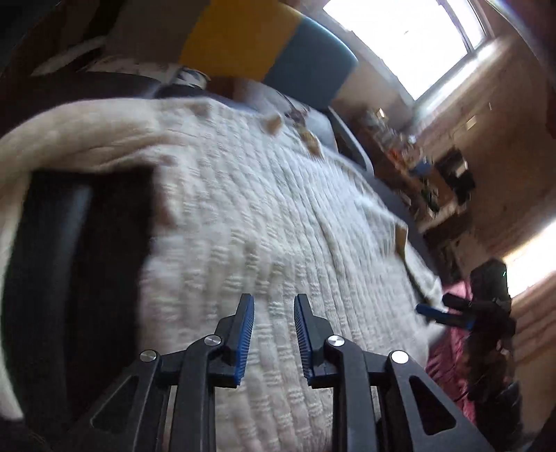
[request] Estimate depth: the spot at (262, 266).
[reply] about 18.9 centimeters
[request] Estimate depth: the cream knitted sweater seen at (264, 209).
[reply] about 22.7 centimeters
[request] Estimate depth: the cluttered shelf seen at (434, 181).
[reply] about 167.1 centimeters
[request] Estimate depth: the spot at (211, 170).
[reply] about 20.9 centimeters
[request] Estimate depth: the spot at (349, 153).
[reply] about 82.5 centimeters
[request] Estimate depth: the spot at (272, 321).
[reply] about 16.8 centimeters
